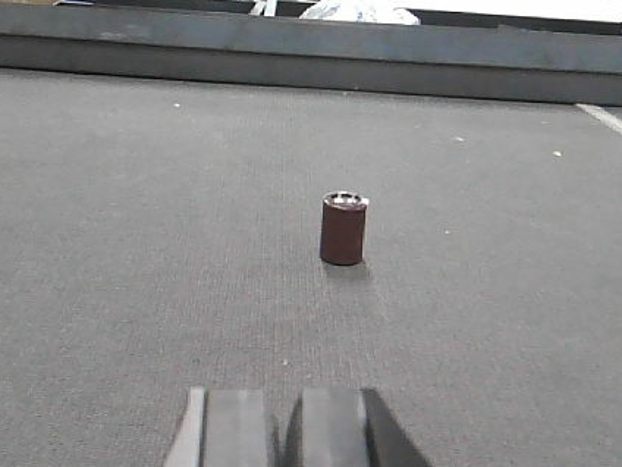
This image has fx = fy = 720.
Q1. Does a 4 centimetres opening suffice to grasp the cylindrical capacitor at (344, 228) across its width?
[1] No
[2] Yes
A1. 2

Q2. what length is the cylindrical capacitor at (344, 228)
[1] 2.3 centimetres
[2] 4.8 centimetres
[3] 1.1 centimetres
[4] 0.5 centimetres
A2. 2

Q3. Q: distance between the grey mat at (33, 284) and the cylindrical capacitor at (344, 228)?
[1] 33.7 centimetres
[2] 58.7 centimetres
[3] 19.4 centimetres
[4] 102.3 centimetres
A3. 3

